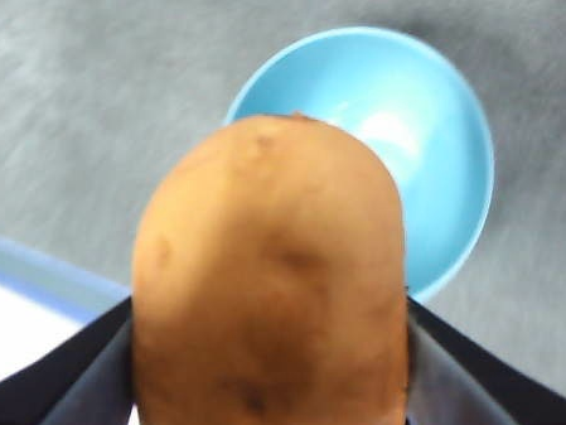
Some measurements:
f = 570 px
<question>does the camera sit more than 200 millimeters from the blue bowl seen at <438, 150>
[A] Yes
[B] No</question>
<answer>A</answer>
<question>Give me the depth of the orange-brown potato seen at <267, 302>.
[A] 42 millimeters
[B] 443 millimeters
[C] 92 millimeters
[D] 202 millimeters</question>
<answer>C</answer>
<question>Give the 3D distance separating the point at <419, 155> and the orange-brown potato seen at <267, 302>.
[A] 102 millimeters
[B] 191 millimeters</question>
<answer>B</answer>
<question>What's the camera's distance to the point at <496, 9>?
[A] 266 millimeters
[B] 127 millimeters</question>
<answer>A</answer>
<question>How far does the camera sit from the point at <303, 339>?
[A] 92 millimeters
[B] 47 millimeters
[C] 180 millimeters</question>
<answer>A</answer>
